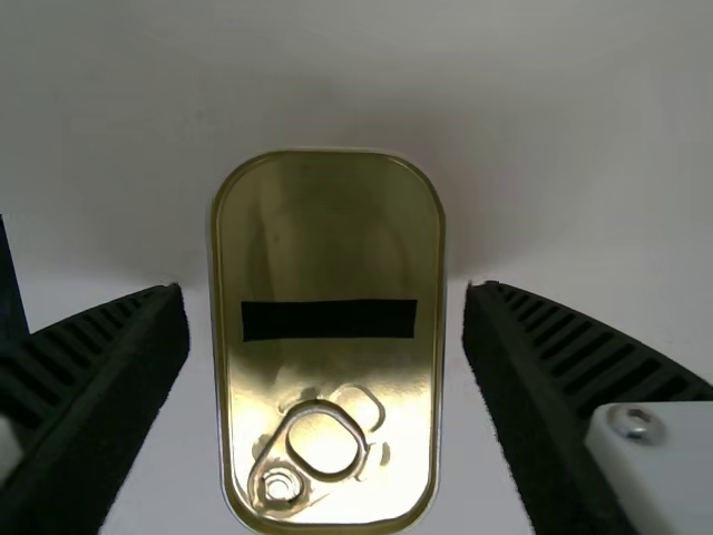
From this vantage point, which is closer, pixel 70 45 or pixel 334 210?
pixel 334 210

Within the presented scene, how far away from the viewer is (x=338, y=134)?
0.144 metres

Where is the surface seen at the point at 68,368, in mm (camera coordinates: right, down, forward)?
(-53, 19, 79)

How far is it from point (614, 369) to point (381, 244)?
2.13 inches

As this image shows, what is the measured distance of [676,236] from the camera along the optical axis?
0.154 metres

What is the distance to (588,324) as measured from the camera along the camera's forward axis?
0.091m

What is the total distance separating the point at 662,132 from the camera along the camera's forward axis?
0.486ft

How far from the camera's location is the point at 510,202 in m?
0.150

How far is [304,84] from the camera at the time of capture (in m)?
0.141

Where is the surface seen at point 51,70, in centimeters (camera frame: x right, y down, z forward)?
(-9.7, -6.2, 13.8)

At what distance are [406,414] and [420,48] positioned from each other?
0.112 m

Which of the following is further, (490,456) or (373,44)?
(490,456)

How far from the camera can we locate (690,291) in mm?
158

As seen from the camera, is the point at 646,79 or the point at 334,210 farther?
the point at 646,79

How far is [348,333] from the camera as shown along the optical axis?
0.109 metres

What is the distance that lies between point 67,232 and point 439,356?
0.128m

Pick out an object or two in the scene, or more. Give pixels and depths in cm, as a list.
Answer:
- gold-lidded tin (329, 244): 10.5 cm

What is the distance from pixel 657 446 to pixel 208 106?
5.64 inches
